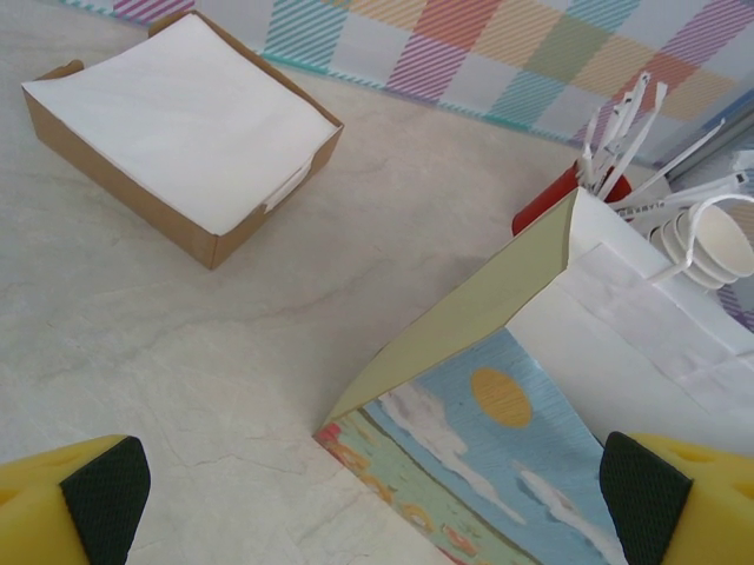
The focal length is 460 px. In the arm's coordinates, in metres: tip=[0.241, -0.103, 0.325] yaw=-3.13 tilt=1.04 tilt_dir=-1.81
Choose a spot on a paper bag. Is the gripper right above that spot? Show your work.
Paper bag: pixel (554, 399)
Where the gripper would land: (209, 528)
Offset right in the image ≈ 0.094 m
Offset up in the image ≈ 0.034 m
Image right, in the arm's axes = (cos(yaw), sin(yaw)) = (cos(-3.13), sin(-3.13)) = (-1.000, -0.012)
Image up, in the arm's axes = (-sin(yaw), cos(yaw)) = (0.012, -1.000)
Move = offset right × image right + offset up × image up = 0.094 × (-1.000, -0.012) + 0.034 × (0.012, -1.000) = (-0.094, -0.035) m
Goal = tip + move = (0.241, -0.103) + (-0.094, -0.035) = (0.147, -0.138) m
Length of the move = √((-0.094)² + (-0.035)²) = 0.100 m
Lined up (within 0.02 m)? 0.100 ≥ 0.02, so no
